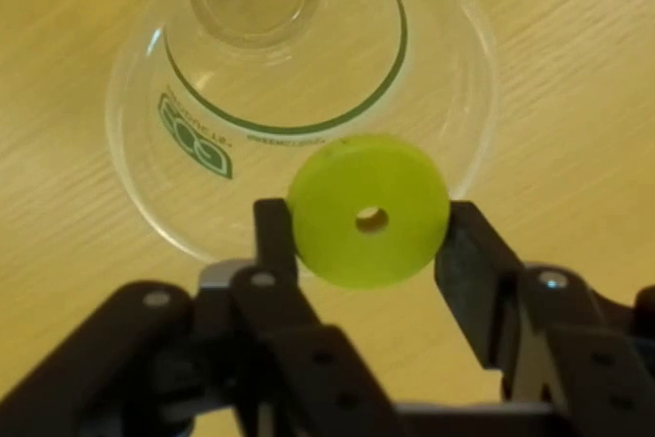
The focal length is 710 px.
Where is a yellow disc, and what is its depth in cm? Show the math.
Location: (366, 195)
Edges: (356, 136), (384, 285)
Apparent span = sqrt((384 - 356)^2 + (285 - 136)^2) = 152 px
Physical span ≈ 3.6 cm
Distance = focal length * physical span / apparent span = 710 * 3.6 / 152 = 16.8 cm
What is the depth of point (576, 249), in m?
0.336
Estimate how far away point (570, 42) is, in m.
0.283
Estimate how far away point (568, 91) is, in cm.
29.4
